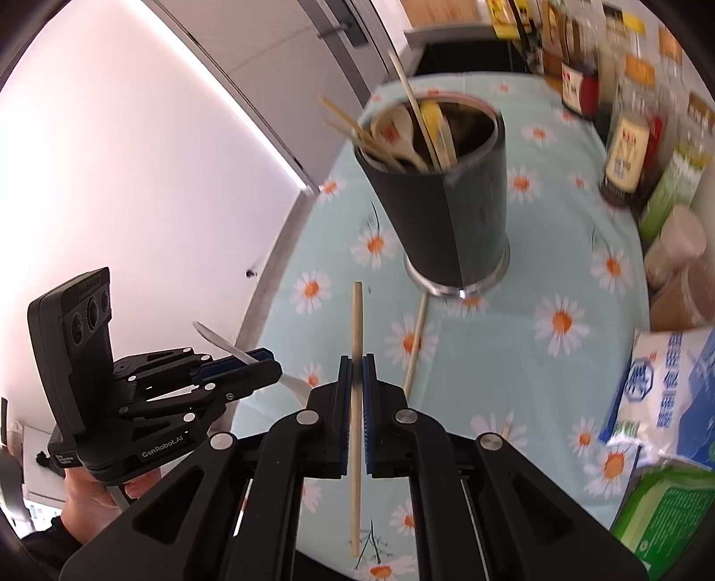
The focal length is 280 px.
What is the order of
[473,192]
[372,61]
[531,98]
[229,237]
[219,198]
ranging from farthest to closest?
[229,237] → [219,198] → [372,61] → [531,98] → [473,192]

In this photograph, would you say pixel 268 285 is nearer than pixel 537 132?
No

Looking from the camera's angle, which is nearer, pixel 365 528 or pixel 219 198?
pixel 365 528

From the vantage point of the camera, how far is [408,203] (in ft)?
0.559

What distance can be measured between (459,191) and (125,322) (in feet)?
4.624

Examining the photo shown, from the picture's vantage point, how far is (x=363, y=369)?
4.80 inches

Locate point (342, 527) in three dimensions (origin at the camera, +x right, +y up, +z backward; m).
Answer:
(-0.013, -0.241, -0.210)

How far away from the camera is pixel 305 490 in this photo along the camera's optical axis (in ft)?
0.799

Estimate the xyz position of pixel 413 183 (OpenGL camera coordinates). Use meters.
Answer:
(0.034, 0.066, -0.148)

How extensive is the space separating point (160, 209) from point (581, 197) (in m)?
1.491

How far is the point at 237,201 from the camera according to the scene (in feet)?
4.697

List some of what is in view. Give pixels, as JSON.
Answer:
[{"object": "blue-white bag", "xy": [670, 389]}]

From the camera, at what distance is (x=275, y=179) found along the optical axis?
1.633m

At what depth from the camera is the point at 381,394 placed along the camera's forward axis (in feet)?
0.311

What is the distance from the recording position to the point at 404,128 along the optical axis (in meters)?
0.194

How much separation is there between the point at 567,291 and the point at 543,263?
0.041 meters

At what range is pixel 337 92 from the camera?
3.484 ft

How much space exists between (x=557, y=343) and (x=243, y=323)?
1638mm
